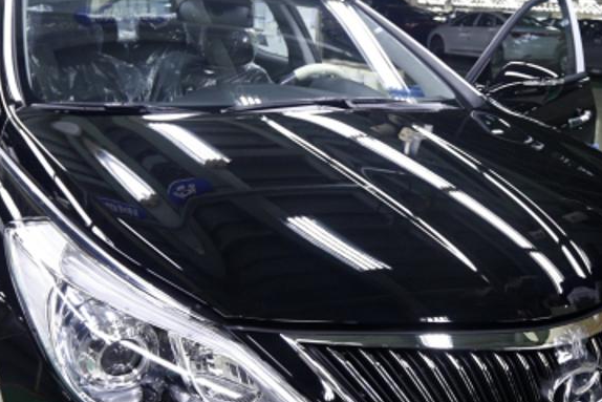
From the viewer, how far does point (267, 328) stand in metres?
1.16

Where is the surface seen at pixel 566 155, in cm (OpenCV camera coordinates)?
(66, -11, 191)

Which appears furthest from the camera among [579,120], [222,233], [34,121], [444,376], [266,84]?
[579,120]

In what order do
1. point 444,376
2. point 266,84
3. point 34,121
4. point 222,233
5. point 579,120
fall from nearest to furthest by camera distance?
point 444,376
point 222,233
point 34,121
point 266,84
point 579,120

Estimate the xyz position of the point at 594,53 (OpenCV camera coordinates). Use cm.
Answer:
(561, -285, 1466)

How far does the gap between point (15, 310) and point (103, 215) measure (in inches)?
8.0

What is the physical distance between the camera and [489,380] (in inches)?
45.7

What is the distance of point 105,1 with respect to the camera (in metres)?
2.34

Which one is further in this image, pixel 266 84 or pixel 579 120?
pixel 579 120

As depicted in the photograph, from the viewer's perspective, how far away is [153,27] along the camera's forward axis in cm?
240

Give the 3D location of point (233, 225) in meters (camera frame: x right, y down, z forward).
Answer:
(-0.11, 0.04, 1.38)

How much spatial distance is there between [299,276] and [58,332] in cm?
37

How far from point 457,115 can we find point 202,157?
0.82m

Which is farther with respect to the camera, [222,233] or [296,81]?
[296,81]

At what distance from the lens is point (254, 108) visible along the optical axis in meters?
2.04

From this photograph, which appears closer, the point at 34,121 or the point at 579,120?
the point at 34,121

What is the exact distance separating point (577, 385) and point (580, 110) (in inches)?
79.0

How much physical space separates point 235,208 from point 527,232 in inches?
21.0

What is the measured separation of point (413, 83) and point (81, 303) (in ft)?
4.63

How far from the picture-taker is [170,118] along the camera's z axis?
6.27 feet

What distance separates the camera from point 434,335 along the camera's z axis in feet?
3.83

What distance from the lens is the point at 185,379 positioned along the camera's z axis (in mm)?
1149

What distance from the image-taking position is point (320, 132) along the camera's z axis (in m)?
1.88
